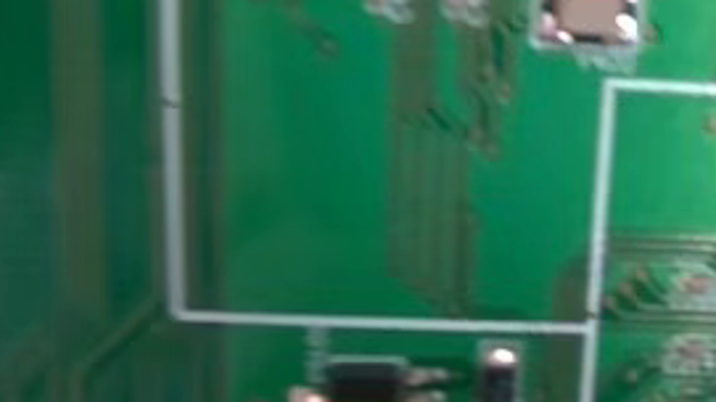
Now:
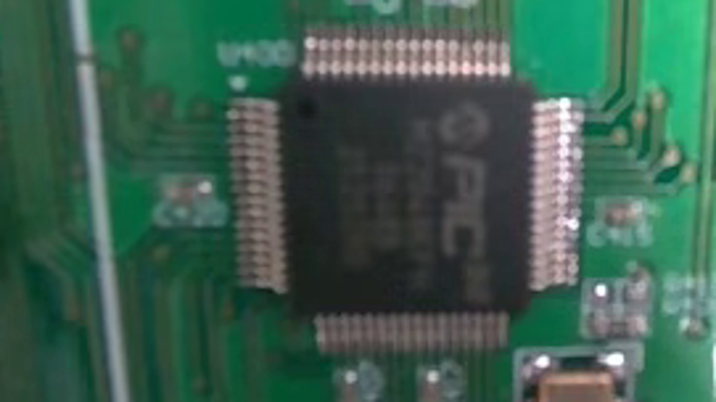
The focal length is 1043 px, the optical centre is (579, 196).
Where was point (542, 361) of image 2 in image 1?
out of view
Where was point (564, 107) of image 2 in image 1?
out of view
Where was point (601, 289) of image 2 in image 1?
out of view
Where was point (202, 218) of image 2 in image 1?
out of view
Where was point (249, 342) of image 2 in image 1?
out of view
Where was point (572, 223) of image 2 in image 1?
out of view
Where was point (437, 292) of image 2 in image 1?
out of view
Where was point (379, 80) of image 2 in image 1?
out of view
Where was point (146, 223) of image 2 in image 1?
out of view
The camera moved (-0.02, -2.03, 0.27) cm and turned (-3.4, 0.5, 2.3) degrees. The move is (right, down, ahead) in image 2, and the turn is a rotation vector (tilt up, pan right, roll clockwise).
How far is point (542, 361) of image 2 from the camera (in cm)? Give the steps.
In image 1: out of view, so can't triangulate
Depth by eye ≈ 4.5 cm
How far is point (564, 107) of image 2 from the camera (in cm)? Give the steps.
In image 1: out of view, so can't triangulate
Depth by eye ≈ 4.2 cm
